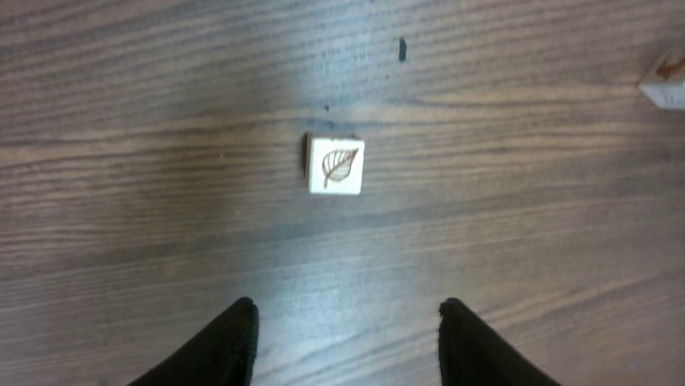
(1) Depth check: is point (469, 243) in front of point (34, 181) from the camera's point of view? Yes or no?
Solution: No.
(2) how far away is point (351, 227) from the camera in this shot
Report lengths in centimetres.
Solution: 23.6 cm.
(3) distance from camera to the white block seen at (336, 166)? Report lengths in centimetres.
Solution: 19.1 cm.
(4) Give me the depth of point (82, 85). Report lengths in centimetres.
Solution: 18.6 cm.
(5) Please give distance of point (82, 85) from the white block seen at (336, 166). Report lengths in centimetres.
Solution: 14.4 cm.
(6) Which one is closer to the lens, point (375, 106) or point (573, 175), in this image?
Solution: Point (375, 106).
